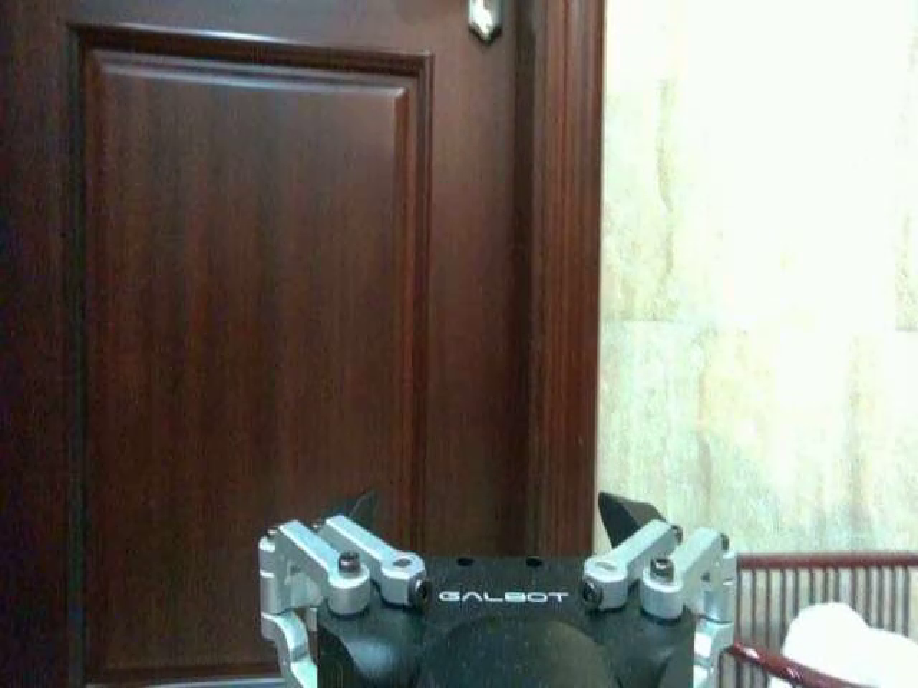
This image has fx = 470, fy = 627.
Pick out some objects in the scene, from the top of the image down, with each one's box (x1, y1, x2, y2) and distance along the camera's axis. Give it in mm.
brown wooden door: [9, 0, 598, 684], 607 mm
red metal rack: [720, 552, 918, 688], 547 mm
white cloth: [782, 603, 918, 688], 484 mm

